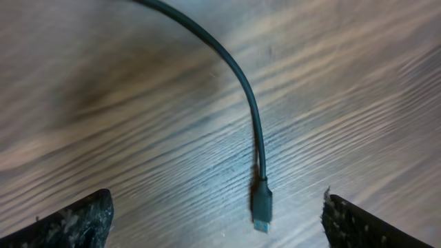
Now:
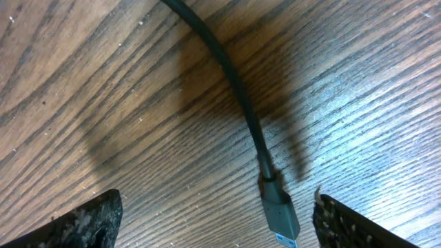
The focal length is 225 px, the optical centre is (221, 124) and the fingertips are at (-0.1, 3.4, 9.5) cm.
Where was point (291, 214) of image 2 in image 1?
[271, 204]
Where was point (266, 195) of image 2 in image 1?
[259, 190]
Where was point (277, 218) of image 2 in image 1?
[262, 208]
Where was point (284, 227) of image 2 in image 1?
[265, 214]
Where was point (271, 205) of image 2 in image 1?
[262, 198]
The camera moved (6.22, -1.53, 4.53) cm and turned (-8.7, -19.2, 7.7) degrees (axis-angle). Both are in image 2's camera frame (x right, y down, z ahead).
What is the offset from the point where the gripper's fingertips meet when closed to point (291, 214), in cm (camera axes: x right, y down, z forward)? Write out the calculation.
Match in image 1: (271, 204)
Lens distortion: small
Without the rotation = (271, 204) rotated by (8.7, 19.2, -7.7) degrees = (365, 163)
Shift in x = 365 − 291 = 74 px
Pixels from centre = 365 − 221 = 144 px
Depth = (focal length × move right − pixels from centre × move ahead) / shift = (225 × 6.22 − 144 × 4.53) / 74 = (1399.5 − 652.32) / 74 = 747.18 / 74 = 10.1 cm
Right of the camera = (x − centre x) × depth / focal length = (291 − 221) × 10.1 / 225 = 3.1 cm
Down from the camera = (y − centre y) × depth / focal length = (214 − 124) × 10.1 / 225 = 4.0 cm
Offset = (right, down, depth) − fingertips = (3.1, 4.0, 10.1) − (-0.1, 3.4, 9.5) = (3.2, 0.6, 0.6) cm
If I closed now, would that point be between the fingertips? maybe
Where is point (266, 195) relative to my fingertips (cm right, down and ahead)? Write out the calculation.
Match in image 1: (259, 190)
Lens distortion: small
Without the rotation = (259, 190) rotated by (8.7, 19.2, -7.7) degrees = (349, 148)
Shift in x = 349 − 266 = 83 px
Pixels from centre = 349 − 221 = 128 px
Depth = (focal length × move right − pixels from centre × move ahead) / shift = (225 × 6.22 − 128 × 4.53) / 83 = (1399.5 − 579.84) / 83 = 819.66 / 83 = 9.9 cm
Right of the camera = (x − centre x) × depth / focal length = (266 − 221) × 9.9 / 225 = 2.0 cm
Down from the camera = (y − centre y) × depth / focal length = (195 − 124) × 9.9 / 225 = 3.1 cm
Offset = (right, down, depth) − fingertips = (2.0, 3.1, 9.9) − (-0.1, 3.4, 9.5) = (2.1, -0.3, 0.4) cm
If I closed now, would that point be between the fingertips? maybe
